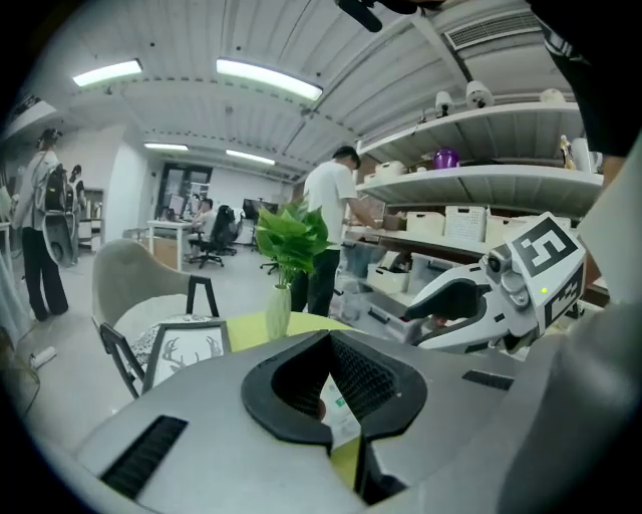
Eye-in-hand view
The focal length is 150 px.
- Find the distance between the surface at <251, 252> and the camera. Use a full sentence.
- Along the camera's viewing axis, the surface at <251, 252> is 423.7 centimetres out.
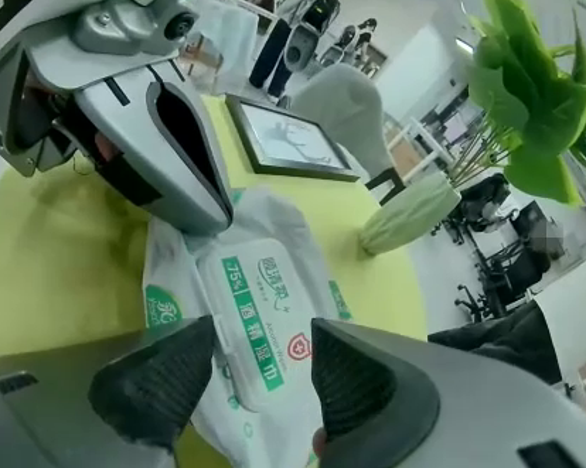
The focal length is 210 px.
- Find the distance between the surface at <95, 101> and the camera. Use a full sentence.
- Along the camera's viewing axis, the surface at <95, 101> is 4.9 centimetres out.
